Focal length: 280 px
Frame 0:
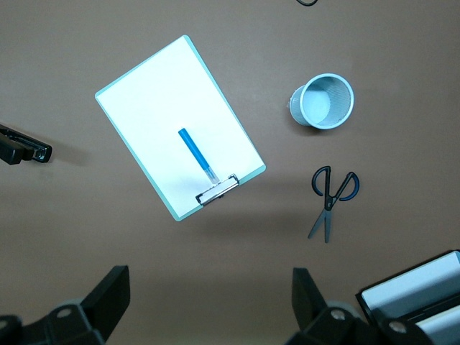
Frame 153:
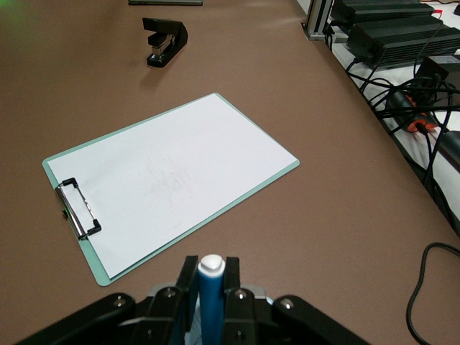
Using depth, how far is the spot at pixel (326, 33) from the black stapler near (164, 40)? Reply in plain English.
The straight-line distance between the spot at pixel (326, 33) and the black stapler near (164, 40) is 426mm.
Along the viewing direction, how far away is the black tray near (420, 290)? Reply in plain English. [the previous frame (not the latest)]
Relative to the camera, the black tray near (420, 290) sits at a depth of 581mm.
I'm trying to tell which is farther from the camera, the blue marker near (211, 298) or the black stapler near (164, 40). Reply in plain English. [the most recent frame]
Comparing the black stapler near (164, 40) and the blue marker near (211, 298), the more distant object is the black stapler.
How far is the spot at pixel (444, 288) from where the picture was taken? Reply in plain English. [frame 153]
The estimated depth of the spot at pixel (444, 288) from the camera is 311mm.
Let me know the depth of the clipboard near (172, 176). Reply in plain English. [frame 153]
The camera sees the clipboard near (172, 176) at a depth of 390mm.
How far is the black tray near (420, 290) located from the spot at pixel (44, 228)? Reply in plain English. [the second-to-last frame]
Going straight from the black tray near (420, 290) to the spot at pixel (44, 228) covers 816mm.
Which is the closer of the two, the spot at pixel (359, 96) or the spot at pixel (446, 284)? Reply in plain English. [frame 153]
Of the spot at pixel (359, 96) and the spot at pixel (446, 284), nearest the camera position is the spot at pixel (446, 284).
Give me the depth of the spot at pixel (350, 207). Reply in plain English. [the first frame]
The camera sees the spot at pixel (350, 207) at a depth of 582mm.
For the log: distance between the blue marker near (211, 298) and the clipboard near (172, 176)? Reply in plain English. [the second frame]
The direct distance between the blue marker near (211, 298) and the clipboard near (172, 176) works out to 265mm.
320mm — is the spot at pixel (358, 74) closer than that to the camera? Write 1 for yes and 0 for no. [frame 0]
0
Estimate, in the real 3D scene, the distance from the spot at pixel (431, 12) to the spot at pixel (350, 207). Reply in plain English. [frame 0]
Measured in 3D, the distance from the spot at pixel (431, 12) to the spot at pixel (350, 207) is 403mm.
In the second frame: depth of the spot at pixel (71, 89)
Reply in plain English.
The camera sees the spot at pixel (71, 89) at a depth of 511mm.
